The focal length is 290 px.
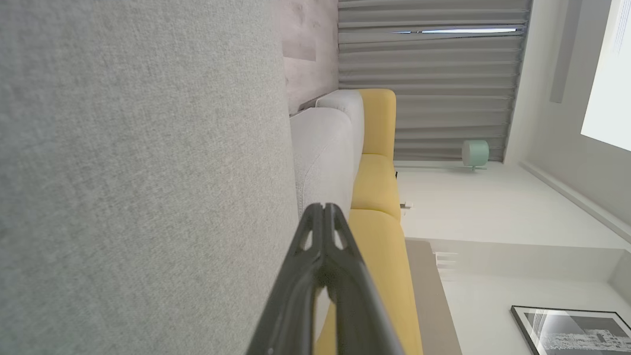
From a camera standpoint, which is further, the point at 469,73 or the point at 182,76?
the point at 469,73

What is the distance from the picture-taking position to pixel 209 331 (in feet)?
0.622

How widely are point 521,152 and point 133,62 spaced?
410.0 centimetres

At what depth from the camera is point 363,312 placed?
6.1cm

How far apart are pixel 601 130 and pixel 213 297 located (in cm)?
333.5

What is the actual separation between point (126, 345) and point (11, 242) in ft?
0.232

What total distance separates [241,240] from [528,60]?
12.742 ft

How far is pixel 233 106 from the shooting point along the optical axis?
22.1 cm

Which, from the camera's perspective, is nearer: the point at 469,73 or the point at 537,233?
the point at 537,233

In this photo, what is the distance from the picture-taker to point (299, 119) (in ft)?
3.858

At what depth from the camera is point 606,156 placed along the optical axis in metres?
2.212

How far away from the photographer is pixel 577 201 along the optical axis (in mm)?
2334

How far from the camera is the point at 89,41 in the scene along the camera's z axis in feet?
0.372

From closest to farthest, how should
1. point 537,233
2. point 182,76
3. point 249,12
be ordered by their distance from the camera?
point 182,76
point 249,12
point 537,233

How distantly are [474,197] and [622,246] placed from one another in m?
1.040

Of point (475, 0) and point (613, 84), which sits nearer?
point (613, 84)

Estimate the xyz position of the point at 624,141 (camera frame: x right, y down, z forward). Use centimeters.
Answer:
(237.3, -28.3, 208.4)

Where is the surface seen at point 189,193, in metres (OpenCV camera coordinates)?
(-0.074, 0.009, 0.171)

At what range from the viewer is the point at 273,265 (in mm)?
303

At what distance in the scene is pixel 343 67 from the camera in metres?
3.471

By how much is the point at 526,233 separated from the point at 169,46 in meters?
2.435

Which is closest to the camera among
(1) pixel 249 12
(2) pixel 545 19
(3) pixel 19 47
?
(3) pixel 19 47

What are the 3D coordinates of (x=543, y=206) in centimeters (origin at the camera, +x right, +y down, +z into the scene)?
(191.4, 24.3, 233.8)
